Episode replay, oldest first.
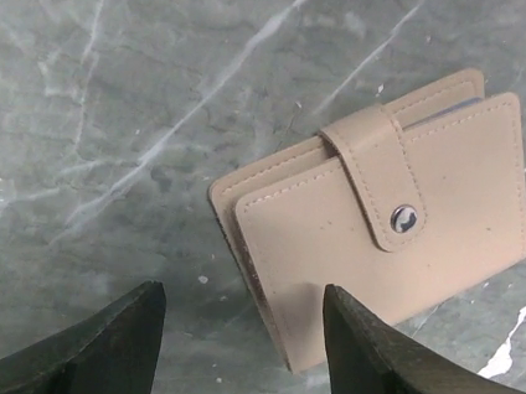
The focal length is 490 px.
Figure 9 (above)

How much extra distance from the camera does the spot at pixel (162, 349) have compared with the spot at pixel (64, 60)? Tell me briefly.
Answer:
Looks like 1.4 inches.
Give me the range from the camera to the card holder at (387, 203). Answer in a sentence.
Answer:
It's about 6.3 inches away.
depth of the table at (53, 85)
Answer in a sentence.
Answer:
The depth is 5.5 inches.
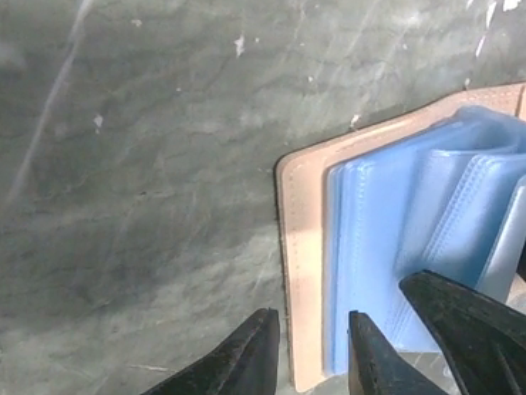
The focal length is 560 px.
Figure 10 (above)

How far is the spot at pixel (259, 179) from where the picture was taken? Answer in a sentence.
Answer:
That's 6.4 inches.
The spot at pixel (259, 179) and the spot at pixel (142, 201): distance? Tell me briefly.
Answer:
approx 1.3 inches
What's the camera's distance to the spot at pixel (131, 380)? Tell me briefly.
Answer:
Somewhere near 6.6 inches.
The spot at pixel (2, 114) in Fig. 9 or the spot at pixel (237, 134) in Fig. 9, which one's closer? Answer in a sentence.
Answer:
That would be the spot at pixel (2, 114) in Fig. 9.
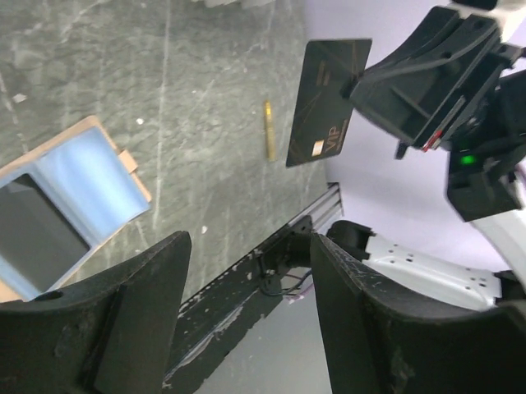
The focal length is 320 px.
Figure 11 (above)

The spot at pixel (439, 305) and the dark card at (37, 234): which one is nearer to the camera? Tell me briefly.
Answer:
Looks like the spot at pixel (439, 305).
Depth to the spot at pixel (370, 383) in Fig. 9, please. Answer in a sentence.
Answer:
Its depth is about 3.6 inches.
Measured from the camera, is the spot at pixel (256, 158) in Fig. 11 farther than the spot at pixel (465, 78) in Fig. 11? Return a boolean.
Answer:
true
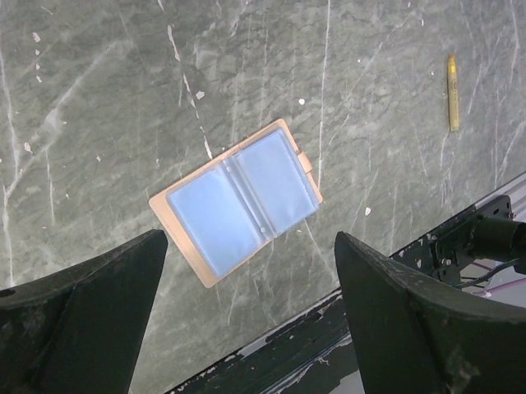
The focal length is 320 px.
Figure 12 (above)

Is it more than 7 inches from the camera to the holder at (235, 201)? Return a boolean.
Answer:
true
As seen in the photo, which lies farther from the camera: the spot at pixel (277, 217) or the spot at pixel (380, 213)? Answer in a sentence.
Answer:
The spot at pixel (380, 213) is further.
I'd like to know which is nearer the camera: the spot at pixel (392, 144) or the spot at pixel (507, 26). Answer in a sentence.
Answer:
Pretty sure it's the spot at pixel (392, 144).
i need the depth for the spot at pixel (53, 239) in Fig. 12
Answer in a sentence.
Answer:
I'd estimate 10.0 inches.
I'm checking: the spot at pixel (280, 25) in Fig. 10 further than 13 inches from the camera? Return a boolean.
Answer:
false
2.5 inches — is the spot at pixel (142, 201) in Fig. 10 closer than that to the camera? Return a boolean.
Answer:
false
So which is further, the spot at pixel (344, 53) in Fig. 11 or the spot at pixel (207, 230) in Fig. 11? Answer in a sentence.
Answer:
That's the spot at pixel (207, 230) in Fig. 11.
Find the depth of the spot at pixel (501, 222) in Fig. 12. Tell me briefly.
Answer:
Roughly 18.1 inches.
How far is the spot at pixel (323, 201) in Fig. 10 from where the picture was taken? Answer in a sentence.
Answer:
The depth is 6.8 inches.
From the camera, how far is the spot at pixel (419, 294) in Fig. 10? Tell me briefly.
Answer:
7.1 inches, roughly.
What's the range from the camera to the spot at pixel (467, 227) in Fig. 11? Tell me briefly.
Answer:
About 27.5 inches.
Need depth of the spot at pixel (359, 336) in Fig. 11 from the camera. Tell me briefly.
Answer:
Approximately 2.8 inches.
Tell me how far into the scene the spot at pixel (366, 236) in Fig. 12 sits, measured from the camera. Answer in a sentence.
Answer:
The spot at pixel (366, 236) in Fig. 12 sits about 16.0 inches away.
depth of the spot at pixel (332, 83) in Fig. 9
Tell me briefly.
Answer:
Looks like 6.4 inches.
